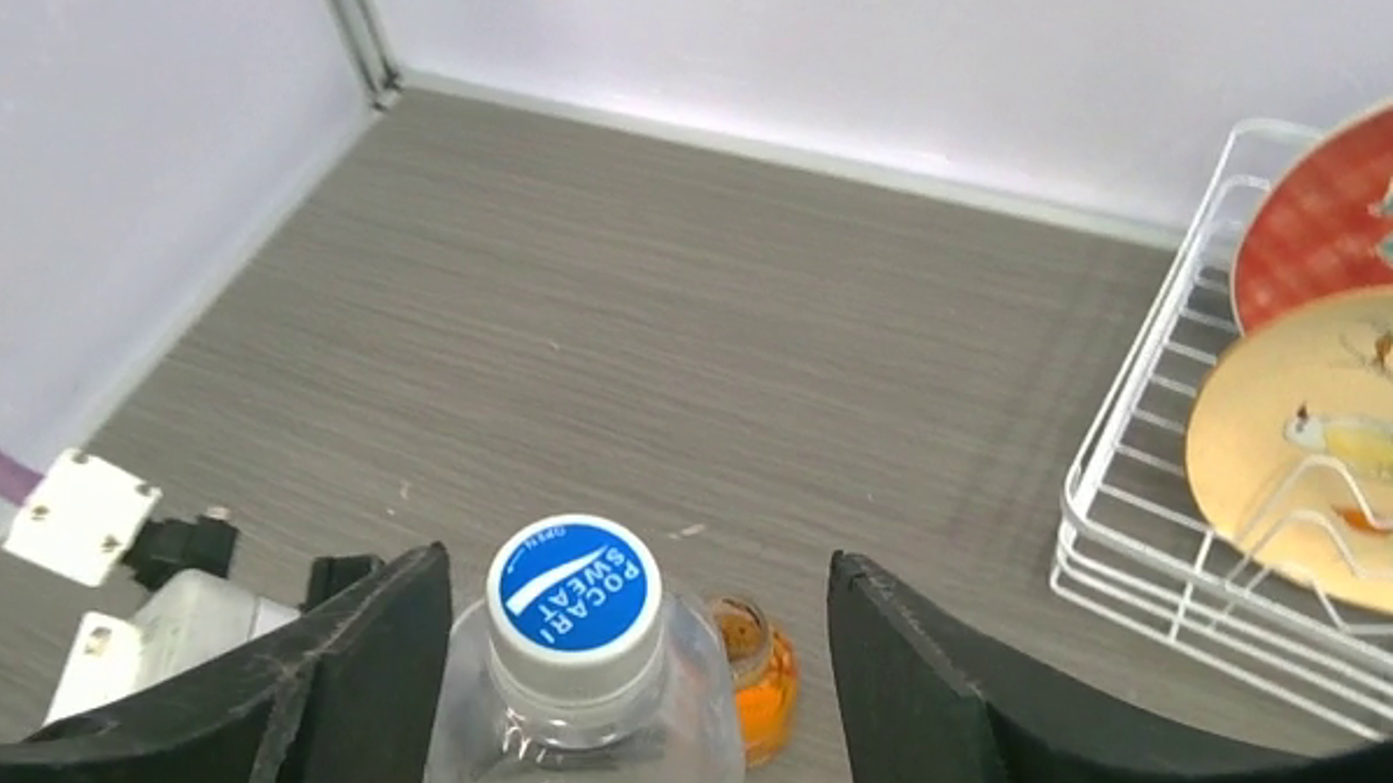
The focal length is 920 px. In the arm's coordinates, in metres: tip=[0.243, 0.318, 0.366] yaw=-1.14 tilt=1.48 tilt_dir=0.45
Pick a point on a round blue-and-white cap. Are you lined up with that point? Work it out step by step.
Round blue-and-white cap: at (571, 583)
Going straight down, the gripper lands at: (635, 579)
Offset right in the image ~ -0.010 m
Offset up in the image ~ -0.001 m
Image right, in the arm's axes = (cos(yaw), sin(yaw)) = (cos(-1.14), sin(-1.14)) = (0.418, -0.909)
Image up, in the arm's axes = (-sin(yaw), cos(yaw)) = (0.909, 0.418)
Move = offset right * image right + offset up * image up = -0.010 * (0.418, -0.909) + (-0.001) * (0.909, 0.418) = (-0.005, 0.009) m
Goal = tip + move = (0.243, 0.318) + (-0.005, 0.009) = (0.238, 0.327) m
Distance to move = sqrt((-0.005)**2 + 0.009**2) = 0.010 m
Lined up (within 0.02 m)? 0.010 < 0.02, so yes
